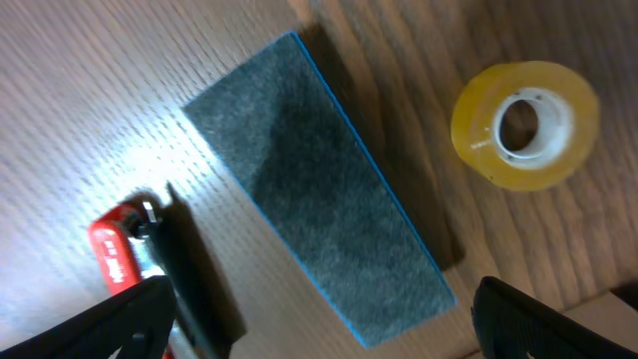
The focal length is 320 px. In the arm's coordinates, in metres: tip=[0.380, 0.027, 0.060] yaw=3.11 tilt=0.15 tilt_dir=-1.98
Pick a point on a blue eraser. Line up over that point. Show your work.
Blue eraser: at (319, 189)
Going straight down, the gripper lands at: (313, 224)
Error right in the picture ≈ 0.002 m
Error up in the picture ≈ 0.016 m
Picture right, in the arm's axes = (cos(yaw), sin(yaw)) = (cos(3.11), sin(3.11)) = (-1.000, 0.032)
Picture up, in the arm's axes = (-sin(yaw), cos(yaw)) = (-0.032, -1.000)
Move = error right × picture right + error up × picture up = 0.002 × (-1.000, 0.032) + 0.016 × (-0.032, -1.000) = (-0.003, -0.016) m
New position = tip + move = (0.380, 0.027) + (-0.003, -0.016) = (0.377, 0.011) m
Length of the move = √((-0.003)² + (-0.016)²) = 0.016 m
Lined up before moving (within 0.02 m)? 0.016 < 0.02, so yes
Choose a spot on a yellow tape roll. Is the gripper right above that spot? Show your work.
Yellow tape roll: at (525, 125)
Going straight down, the gripper lands at: (313, 224)
Error right in the picture ≈ 0.102 m
Error up in the picture ≈ 0.041 m
Picture right, in the arm's axes = (cos(yaw), sin(yaw)) = (cos(3.11), sin(3.11)) = (-1.000, 0.032)
Picture up, in the arm's axes = (-sin(yaw), cos(yaw)) = (-0.032, -1.000)
Move = error right × picture right + error up × picture up = 0.102 × (-1.000, 0.032) + 0.041 × (-0.032, -1.000) = (-0.103, -0.038) m
New position = tip + move = (0.380, 0.027) + (-0.103, -0.038) = (0.277, -0.011) m
Length of the move = √((-0.103)² + (-0.038)²) = 0.110 m
Lined up (within 0.02 m)? 0.110 ≥ 0.02, so no
